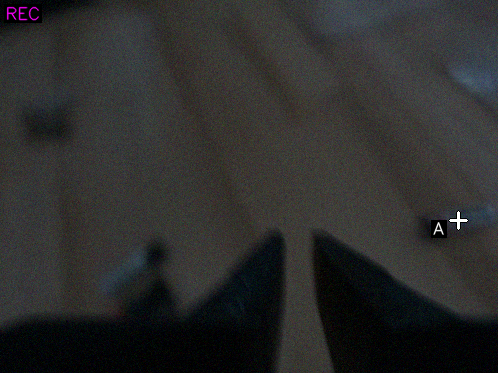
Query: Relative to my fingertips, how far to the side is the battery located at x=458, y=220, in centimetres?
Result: 12.0 centimeters right
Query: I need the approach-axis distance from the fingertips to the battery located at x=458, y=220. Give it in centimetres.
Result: Approximately 10.8 centimeters
